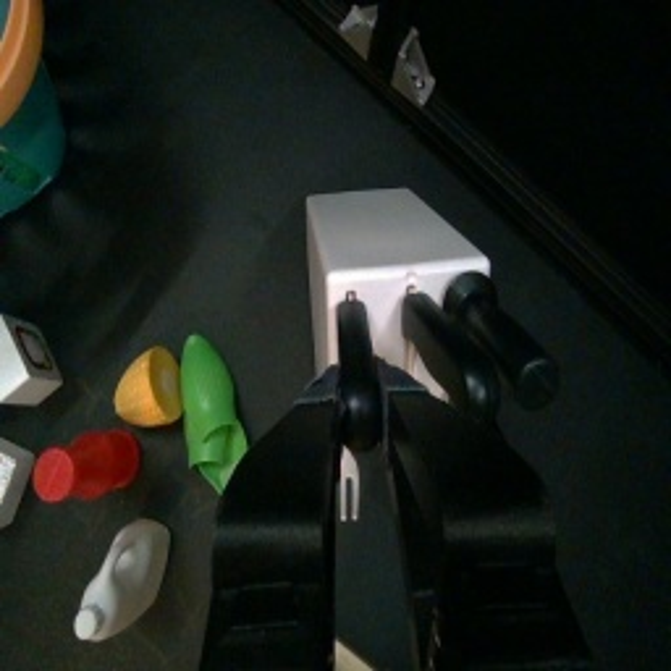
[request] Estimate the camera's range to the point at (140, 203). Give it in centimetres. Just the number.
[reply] 30.5
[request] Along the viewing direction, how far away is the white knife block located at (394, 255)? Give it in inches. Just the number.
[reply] 7.2
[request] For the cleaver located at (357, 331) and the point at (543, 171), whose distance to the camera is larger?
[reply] point at (543, 171)
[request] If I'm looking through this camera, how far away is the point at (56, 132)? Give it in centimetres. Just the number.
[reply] 27.4
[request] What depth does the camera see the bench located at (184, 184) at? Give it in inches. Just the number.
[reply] 12.2
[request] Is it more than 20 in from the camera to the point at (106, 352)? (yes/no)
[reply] no
